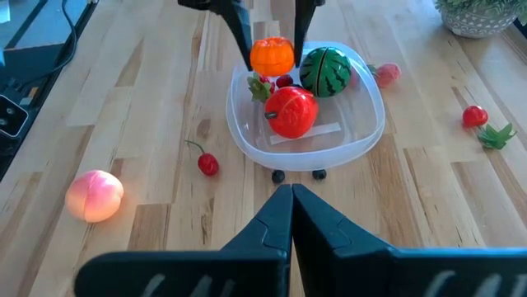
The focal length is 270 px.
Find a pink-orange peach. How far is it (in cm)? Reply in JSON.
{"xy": [95, 195], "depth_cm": 26.9}
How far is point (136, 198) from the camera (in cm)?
30.3
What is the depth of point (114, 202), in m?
0.280
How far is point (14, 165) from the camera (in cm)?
34.0
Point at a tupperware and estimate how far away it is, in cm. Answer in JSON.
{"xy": [362, 136], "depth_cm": 32.9}
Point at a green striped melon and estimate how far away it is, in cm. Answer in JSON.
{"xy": [325, 71], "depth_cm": 32.9}
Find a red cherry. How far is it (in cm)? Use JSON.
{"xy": [207, 163], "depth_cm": 30.5}
